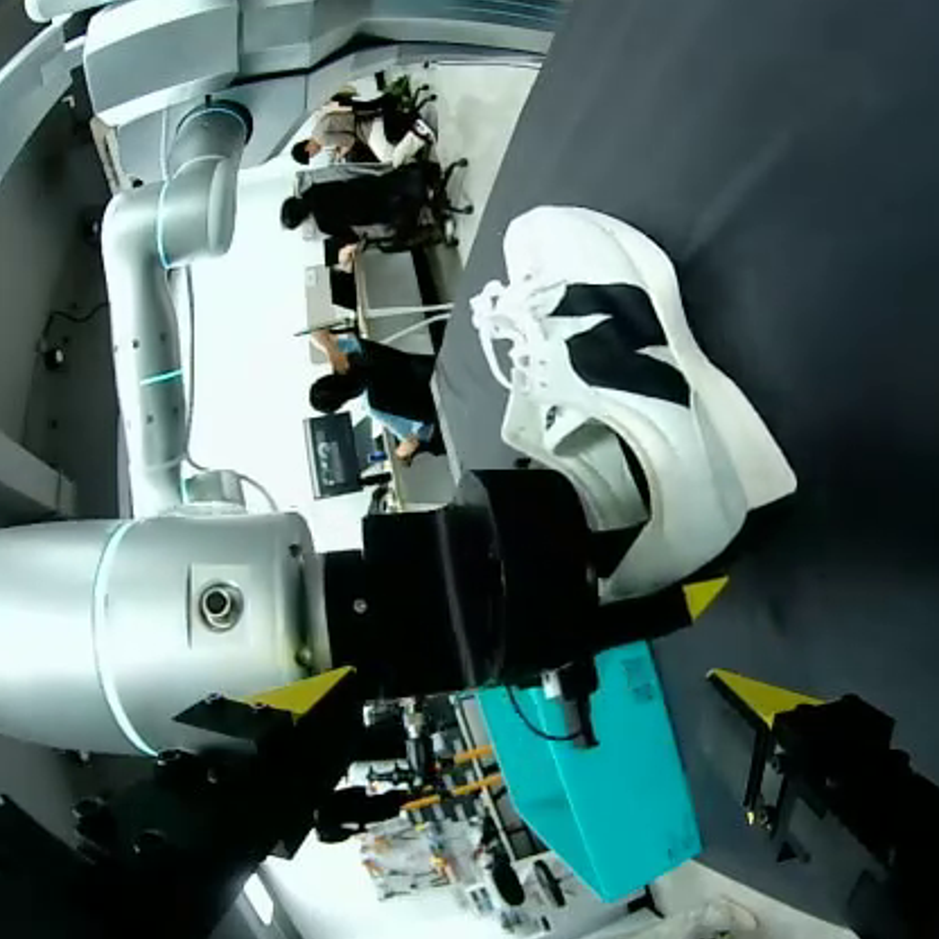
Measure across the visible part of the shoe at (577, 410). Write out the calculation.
True size: about 12.6 cm
Edge pixels: (515, 448), (694, 342)
Size in the image = sqrt((694 - 515)^2 + (448 - 342)^2) = 208 px
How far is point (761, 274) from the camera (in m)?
0.266
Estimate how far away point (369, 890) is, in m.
2.415
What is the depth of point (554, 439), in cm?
26.7
